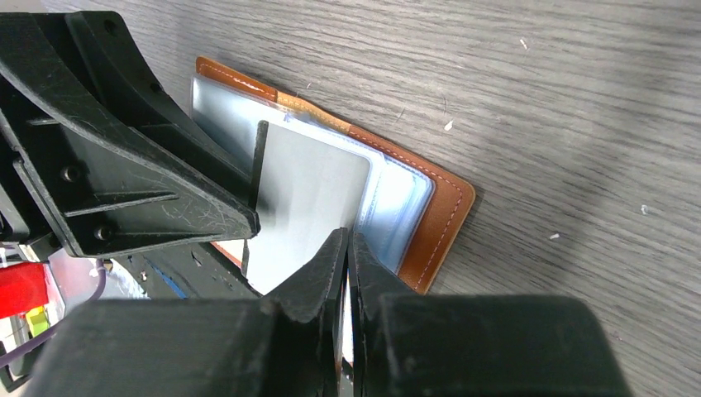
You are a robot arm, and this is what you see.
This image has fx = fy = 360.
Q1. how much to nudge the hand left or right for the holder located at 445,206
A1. The left/right gap between the gripper fingers and the holder located at 445,206 measures 3.6 centimetres to the right.

